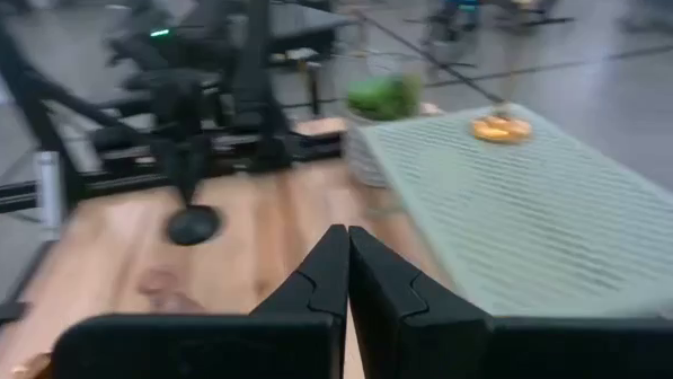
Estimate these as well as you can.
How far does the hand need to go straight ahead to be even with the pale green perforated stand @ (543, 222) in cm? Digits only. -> 18.3
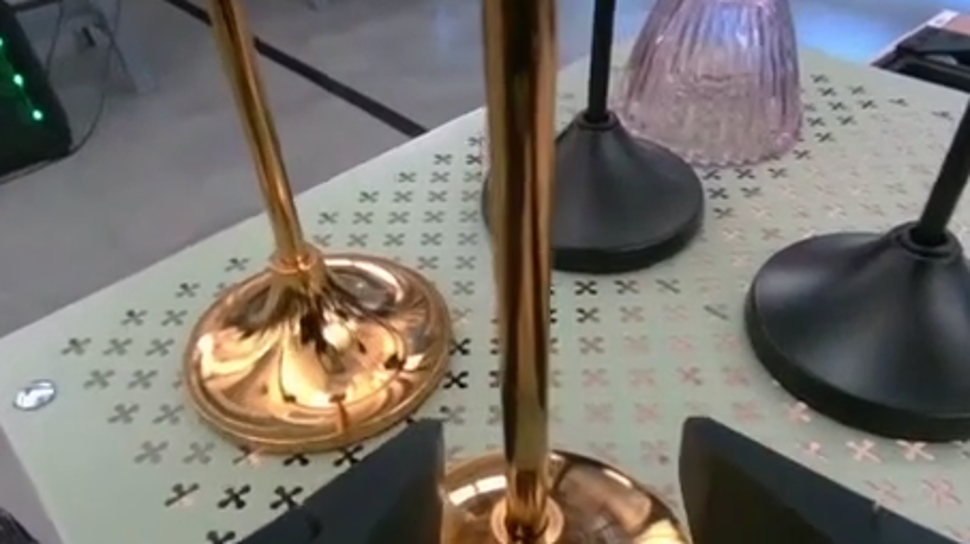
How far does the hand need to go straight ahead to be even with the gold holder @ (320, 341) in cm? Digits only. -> 5.6
